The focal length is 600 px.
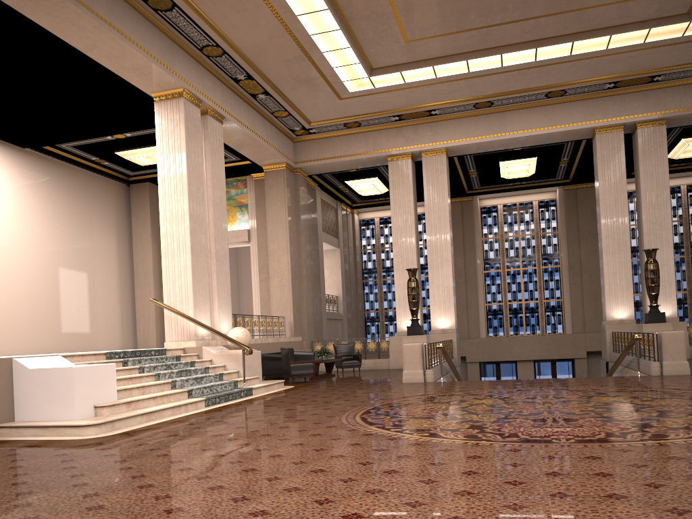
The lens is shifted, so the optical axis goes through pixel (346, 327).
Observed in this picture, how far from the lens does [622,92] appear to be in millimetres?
15889

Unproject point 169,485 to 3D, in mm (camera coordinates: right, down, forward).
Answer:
(-1273, 1141, 4306)

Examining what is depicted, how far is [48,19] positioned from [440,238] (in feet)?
36.4

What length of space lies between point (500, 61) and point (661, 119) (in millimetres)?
5100

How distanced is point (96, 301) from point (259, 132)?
7.09 metres

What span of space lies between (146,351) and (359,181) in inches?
468

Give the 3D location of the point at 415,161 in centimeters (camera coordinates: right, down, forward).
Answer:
(217, -517, 1846)

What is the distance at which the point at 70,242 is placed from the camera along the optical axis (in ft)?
55.7

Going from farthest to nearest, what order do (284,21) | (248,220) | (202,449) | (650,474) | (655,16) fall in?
(248,220)
(655,16)
(284,21)
(202,449)
(650,474)

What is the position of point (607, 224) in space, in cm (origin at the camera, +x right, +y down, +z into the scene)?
(711, -280, 1616)

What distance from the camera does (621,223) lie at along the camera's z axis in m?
16.1

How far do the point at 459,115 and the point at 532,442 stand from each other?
45.5 feet

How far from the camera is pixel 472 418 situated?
6879mm

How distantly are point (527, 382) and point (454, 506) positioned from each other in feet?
26.6

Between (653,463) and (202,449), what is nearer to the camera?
(653,463)

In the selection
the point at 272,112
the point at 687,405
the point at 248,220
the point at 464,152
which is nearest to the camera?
the point at 687,405

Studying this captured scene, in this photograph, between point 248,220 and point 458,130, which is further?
point 248,220

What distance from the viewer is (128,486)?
435 centimetres

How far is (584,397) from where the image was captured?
8.39 metres

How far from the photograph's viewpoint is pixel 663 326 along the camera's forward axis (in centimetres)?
1434

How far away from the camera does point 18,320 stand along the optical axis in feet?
49.4

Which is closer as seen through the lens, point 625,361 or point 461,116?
point 625,361

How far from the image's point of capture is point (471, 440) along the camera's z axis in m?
5.52
